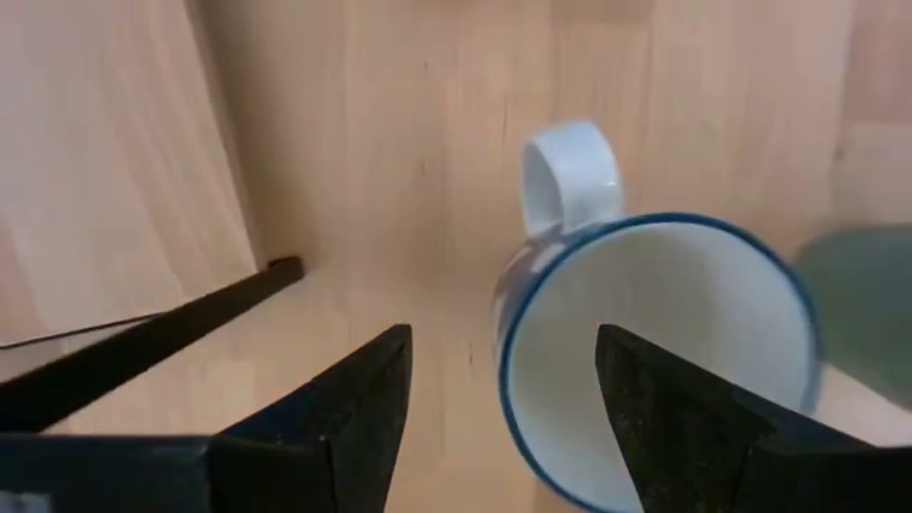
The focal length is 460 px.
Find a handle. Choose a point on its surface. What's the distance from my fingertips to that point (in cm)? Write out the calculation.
Where the fingertips would meet: at (503, 341), depth: about 11.0 cm
Handle: at (572, 177), depth: about 12.1 cm
Ahead = object depth - fingertip depth = 12.1 - 11.0 = 1.1 cm
Right of the fingertips: about 1.9 cm
Down from the fingertips: about -4.1 cm
Distance = sqrt(ahead^2 + right^2 + down^2) = sqrt(1.1^2 + 1.9^2 + (-4.1)^2) = 4.7 cm
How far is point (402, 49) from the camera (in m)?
0.209
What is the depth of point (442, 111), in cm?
21.3
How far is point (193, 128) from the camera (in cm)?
17.4
